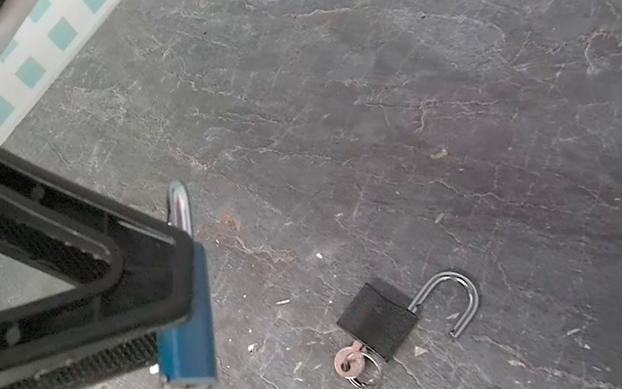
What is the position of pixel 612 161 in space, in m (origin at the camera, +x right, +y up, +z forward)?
(0.144, 0.014, 0.313)

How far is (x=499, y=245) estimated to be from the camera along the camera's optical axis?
0.309 meters

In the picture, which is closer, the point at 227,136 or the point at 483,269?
the point at 483,269

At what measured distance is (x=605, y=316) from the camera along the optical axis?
0.281m

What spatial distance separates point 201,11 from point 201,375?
1.467 feet

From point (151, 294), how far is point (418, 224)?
25.3 centimetres

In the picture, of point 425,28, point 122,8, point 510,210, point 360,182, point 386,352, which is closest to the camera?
point 386,352

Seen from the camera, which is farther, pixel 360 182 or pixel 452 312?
pixel 360 182

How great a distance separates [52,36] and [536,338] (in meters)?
0.567

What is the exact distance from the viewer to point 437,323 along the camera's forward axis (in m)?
0.299

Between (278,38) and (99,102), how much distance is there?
188 millimetres

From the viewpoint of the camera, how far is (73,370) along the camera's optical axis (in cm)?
10.0

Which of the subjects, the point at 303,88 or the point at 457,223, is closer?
the point at 457,223

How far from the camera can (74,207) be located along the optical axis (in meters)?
0.091

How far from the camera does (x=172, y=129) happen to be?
428 mm

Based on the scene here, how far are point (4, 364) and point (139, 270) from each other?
0.028 m

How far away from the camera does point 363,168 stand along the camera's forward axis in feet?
1.162

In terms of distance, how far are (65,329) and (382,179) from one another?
0.919 feet

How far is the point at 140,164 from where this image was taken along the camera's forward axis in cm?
42.3

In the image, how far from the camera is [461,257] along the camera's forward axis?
311 millimetres

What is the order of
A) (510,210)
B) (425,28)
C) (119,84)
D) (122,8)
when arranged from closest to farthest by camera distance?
(510,210)
(425,28)
(119,84)
(122,8)

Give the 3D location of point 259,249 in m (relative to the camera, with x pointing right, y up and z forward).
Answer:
(-0.037, -0.035, 0.351)

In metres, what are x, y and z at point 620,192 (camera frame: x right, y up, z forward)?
(0.144, -0.001, 0.305)
